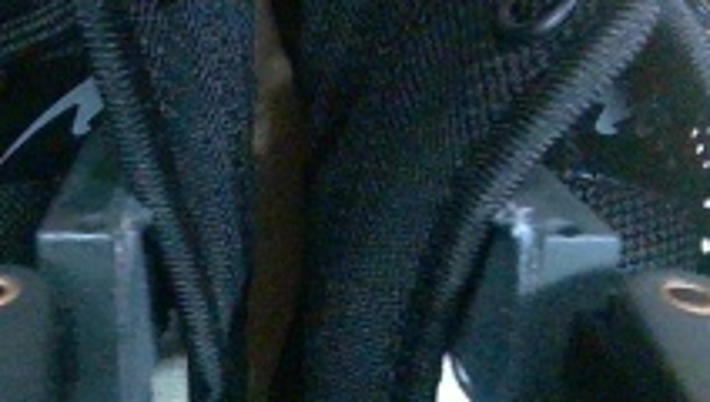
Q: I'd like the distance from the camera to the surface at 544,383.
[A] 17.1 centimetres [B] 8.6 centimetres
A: B
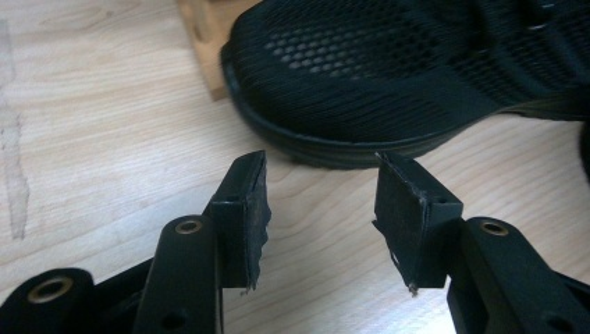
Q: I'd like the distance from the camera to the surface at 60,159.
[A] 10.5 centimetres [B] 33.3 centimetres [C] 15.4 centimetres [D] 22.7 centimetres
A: C
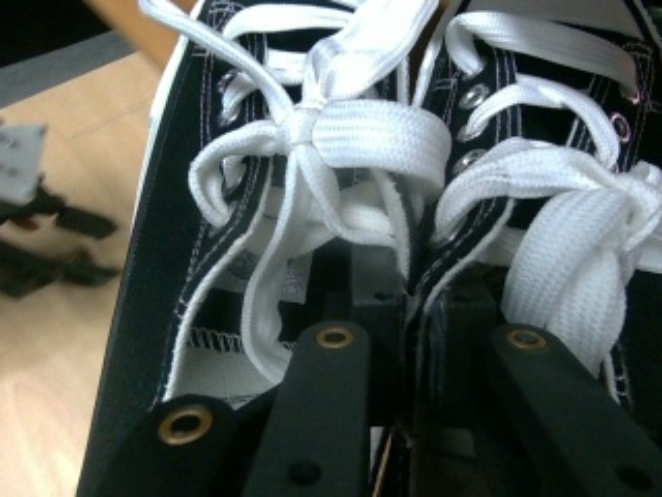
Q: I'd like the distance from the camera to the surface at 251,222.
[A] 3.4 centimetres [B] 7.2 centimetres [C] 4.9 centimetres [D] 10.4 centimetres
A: D
